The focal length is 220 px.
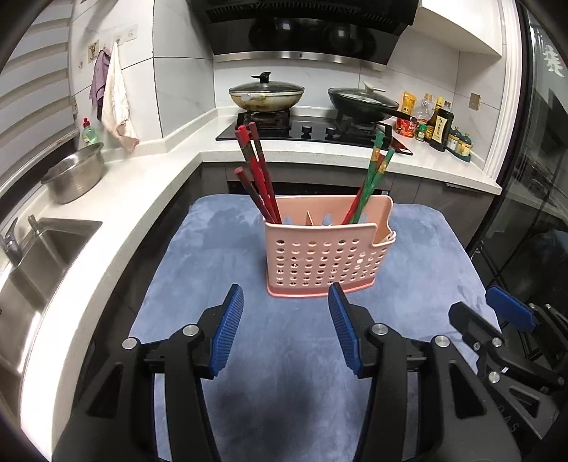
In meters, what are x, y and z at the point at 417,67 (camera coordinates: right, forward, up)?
(0.762, 0.809, 0.933)

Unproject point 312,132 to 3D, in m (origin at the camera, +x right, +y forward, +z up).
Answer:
(0.110, 0.805, 0.393)

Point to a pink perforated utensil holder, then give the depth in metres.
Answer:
(325, 254), 0.275 metres

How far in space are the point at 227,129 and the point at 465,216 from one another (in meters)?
1.160

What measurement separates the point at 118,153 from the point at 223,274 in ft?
2.360

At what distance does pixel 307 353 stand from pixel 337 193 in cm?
59.5

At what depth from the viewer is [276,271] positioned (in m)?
0.301

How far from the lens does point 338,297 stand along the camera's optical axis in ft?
0.336

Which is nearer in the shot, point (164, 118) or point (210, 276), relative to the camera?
point (210, 276)

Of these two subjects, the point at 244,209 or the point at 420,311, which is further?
the point at 244,209

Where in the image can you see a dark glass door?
[533, 213]

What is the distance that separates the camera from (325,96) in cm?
101.2

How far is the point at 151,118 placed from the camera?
0.572m

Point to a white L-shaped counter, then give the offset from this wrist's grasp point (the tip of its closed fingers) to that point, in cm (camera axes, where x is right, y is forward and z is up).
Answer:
[149, 185], offset (-35.4, 35.5, 15.4)

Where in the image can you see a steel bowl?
(76, 174)

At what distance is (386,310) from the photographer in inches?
12.40

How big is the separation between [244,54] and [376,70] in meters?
0.703

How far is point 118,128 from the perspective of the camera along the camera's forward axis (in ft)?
1.655

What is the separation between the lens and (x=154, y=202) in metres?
0.429

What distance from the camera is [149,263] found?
0.433m

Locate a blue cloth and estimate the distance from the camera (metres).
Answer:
(291, 355), 0.266 metres

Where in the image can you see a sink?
(43, 256)

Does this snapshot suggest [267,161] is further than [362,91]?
No
